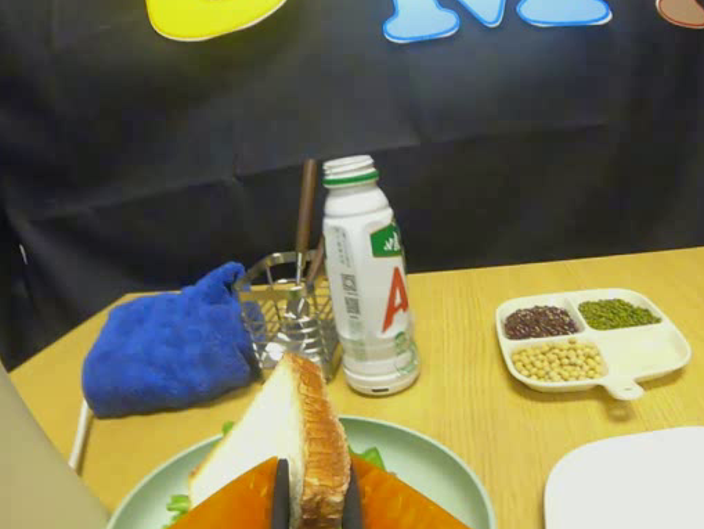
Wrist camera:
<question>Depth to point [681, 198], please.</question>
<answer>23.4 inches.</answer>
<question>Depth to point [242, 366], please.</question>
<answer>15.5 inches.</answer>
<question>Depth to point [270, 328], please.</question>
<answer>16.4 inches.</answer>
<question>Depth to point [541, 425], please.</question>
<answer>11.4 inches.</answer>
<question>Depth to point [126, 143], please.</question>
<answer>28.6 inches.</answer>
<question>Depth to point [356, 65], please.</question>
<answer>24.7 inches.</answer>
